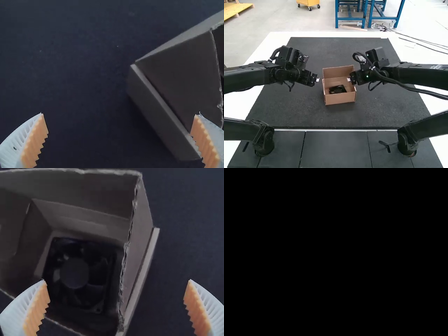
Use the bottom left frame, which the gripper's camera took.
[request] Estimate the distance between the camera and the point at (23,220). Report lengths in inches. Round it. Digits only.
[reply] 9
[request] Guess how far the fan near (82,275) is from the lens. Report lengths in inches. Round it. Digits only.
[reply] 10
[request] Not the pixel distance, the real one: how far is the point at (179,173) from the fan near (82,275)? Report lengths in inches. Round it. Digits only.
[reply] 11
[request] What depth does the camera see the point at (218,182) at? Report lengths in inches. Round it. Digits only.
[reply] 13
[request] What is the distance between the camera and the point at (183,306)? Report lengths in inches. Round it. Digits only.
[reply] 10
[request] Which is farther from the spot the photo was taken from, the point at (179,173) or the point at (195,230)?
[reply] point at (179,173)
